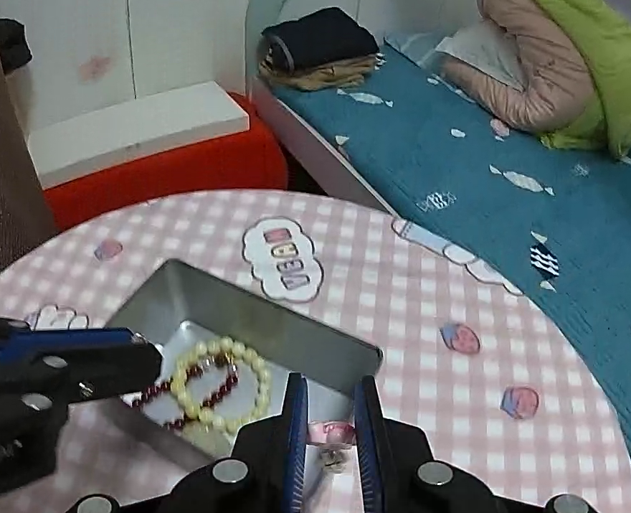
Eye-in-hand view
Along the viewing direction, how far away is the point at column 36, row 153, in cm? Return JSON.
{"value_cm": 103.3}
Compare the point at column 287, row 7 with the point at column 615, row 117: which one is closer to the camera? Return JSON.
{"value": "point at column 615, row 117"}
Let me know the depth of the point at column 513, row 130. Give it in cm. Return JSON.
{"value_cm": 118.6}
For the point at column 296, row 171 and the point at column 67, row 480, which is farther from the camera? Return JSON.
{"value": "point at column 296, row 171"}
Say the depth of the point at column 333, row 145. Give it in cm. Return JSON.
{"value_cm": 106.3}
